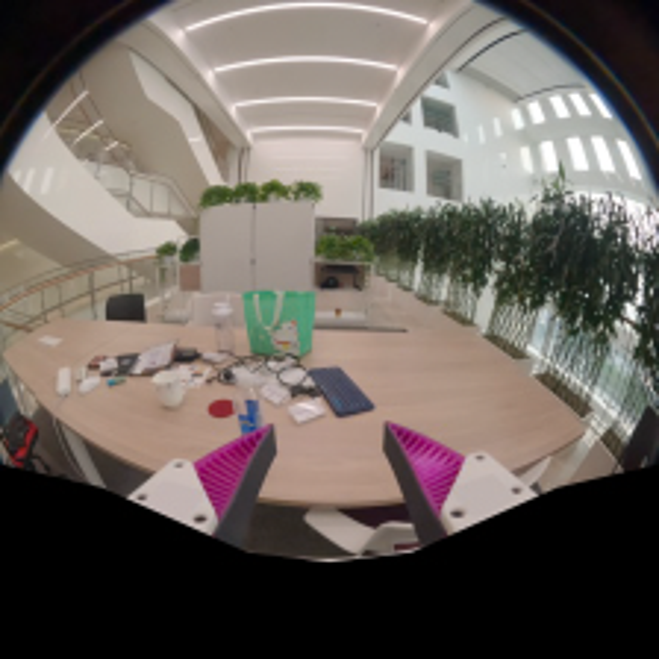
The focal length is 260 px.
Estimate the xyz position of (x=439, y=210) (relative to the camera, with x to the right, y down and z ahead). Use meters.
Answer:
(1.508, -1.634, 3.071)

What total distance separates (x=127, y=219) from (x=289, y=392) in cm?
555.3

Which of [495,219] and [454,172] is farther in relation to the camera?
[454,172]

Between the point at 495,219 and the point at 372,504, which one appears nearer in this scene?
the point at 372,504

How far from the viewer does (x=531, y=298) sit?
1.790m

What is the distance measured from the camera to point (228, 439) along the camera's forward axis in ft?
1.829

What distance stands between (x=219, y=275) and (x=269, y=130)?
6.780 meters

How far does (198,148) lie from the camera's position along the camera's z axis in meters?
4.766

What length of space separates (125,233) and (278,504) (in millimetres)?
5712

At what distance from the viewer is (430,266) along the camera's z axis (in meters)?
3.564

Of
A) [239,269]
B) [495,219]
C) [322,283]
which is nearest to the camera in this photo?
[495,219]

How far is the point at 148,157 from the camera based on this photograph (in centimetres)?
350.6

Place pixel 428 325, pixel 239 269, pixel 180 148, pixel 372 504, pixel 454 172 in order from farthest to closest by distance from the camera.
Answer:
pixel 454 172
pixel 180 148
pixel 239 269
pixel 428 325
pixel 372 504

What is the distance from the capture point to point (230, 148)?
6.581 meters

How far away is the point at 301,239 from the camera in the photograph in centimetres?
316.6

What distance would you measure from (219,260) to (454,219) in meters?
3.146

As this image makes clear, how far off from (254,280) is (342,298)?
3.930ft

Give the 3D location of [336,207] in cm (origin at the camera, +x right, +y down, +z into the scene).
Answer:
(18.2, -384.9, 758.2)

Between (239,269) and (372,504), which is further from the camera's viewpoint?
(239,269)

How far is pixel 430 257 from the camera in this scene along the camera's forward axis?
3.532 metres

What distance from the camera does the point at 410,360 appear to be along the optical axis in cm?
106.6

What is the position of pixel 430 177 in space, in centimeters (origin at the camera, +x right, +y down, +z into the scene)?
(273.6, -411.3, 577.3)

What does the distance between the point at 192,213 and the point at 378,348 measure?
6.982 meters
